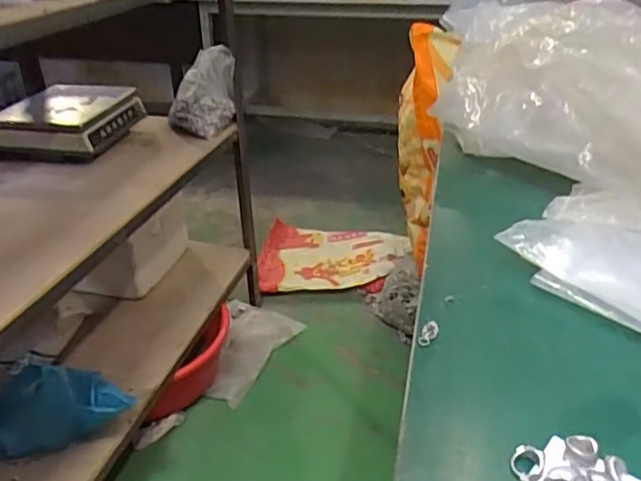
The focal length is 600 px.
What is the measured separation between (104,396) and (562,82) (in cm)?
90.3

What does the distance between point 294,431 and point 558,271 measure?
2.937 feet

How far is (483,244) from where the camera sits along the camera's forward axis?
69.6 cm

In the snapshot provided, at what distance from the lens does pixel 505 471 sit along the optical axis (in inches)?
16.87

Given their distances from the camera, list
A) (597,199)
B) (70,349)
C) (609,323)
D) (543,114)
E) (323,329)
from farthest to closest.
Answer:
(323,329)
(70,349)
(543,114)
(597,199)
(609,323)

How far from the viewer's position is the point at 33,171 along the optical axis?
1.312m

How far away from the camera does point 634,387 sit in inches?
19.79

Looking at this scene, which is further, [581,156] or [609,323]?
[581,156]

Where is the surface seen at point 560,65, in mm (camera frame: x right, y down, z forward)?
(320, -234, 799)

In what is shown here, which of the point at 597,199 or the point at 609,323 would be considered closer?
the point at 609,323

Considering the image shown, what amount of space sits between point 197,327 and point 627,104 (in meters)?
0.999

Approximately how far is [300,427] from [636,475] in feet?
3.334

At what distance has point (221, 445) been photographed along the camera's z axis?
1.347m

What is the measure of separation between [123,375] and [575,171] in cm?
94.7

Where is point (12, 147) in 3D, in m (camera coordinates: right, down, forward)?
(-0.691, -0.209, 1.333)

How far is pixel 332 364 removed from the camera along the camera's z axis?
1.576 metres

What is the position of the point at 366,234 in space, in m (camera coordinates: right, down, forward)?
(0.154, -0.020, 2.013)

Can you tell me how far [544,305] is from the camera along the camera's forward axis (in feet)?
1.944

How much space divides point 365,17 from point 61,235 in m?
1.777

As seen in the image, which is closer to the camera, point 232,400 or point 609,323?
point 609,323

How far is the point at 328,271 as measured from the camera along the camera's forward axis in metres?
1.900

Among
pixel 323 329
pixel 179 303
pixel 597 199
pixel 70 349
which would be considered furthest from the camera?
pixel 323 329

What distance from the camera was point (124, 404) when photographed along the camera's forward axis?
106.1cm
